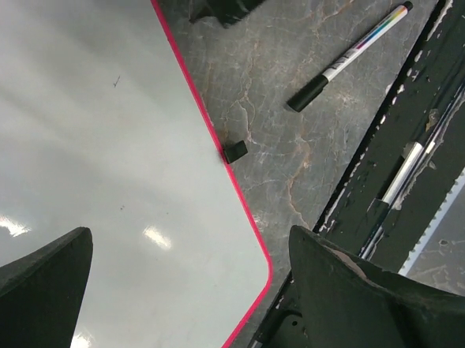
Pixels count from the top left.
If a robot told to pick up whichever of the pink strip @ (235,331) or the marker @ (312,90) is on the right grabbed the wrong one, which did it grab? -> The pink strip.
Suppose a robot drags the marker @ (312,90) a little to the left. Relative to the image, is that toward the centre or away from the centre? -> Toward the centre.
